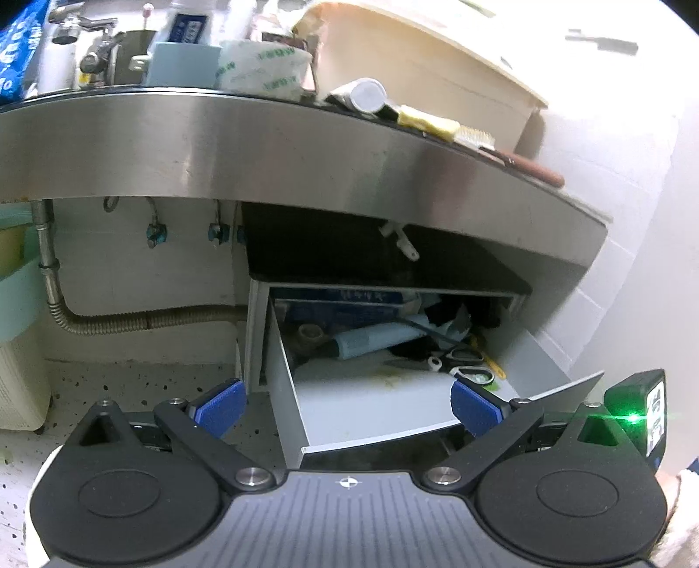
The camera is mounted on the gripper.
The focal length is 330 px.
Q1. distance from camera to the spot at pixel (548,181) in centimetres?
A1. Looks like 30.1 cm.

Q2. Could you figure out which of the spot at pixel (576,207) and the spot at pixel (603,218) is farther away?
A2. The spot at pixel (603,218) lies farther out.

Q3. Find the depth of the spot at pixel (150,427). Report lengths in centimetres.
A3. Maybe 8.0 cm.

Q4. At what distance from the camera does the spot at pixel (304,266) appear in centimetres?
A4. Estimated at 36.9 cm.

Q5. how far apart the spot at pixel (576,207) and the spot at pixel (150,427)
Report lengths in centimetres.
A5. Around 43.0 cm.

